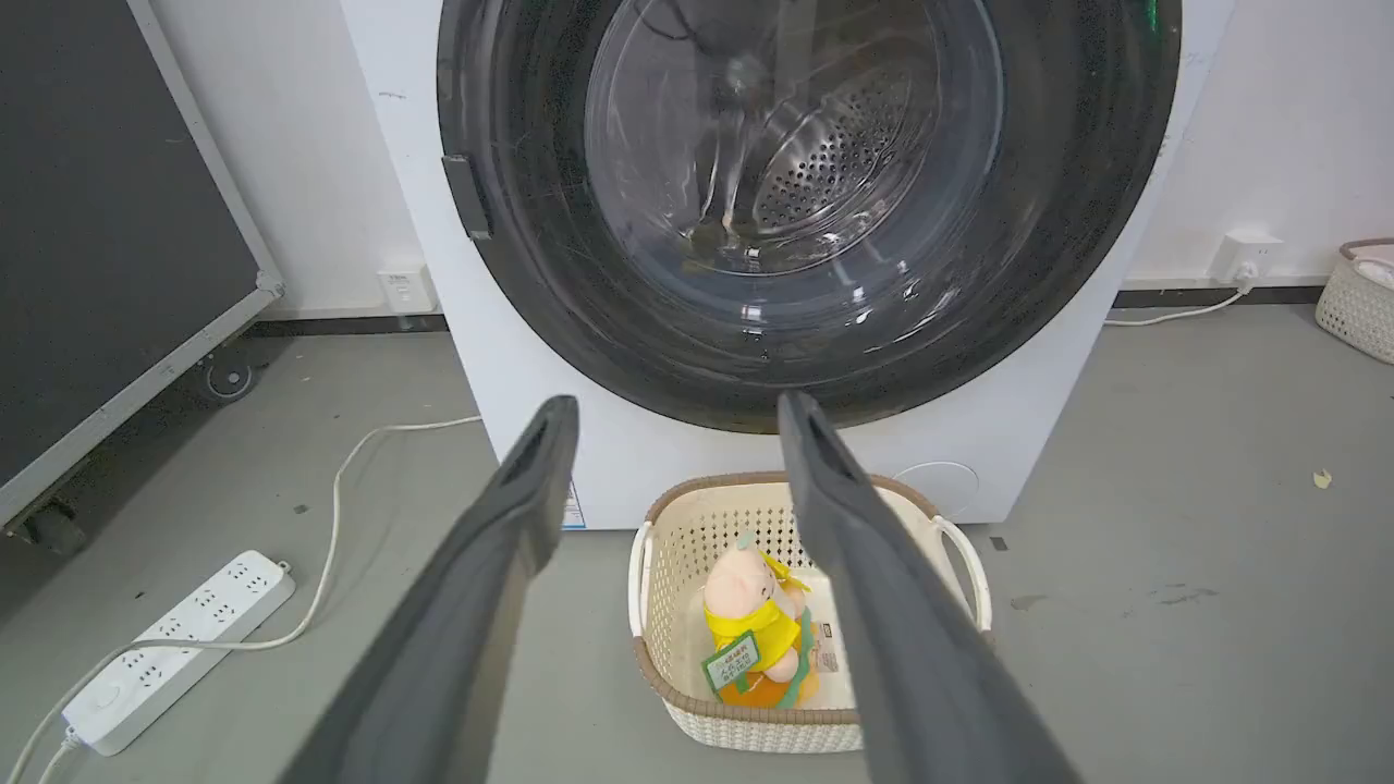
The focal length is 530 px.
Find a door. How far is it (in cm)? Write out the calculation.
Position in the image: (523, 262)
Opposite edges: (462, 217), (1129, 217)
Size in pixels = 1129 - 462 = 667 px
True size: about 47.9 cm
Distance = focal length * true size / size in pixels = 530 * 47.9 / 667 = 38.1 cm
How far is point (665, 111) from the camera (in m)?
0.407
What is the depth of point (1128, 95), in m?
0.322
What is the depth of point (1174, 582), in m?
0.599
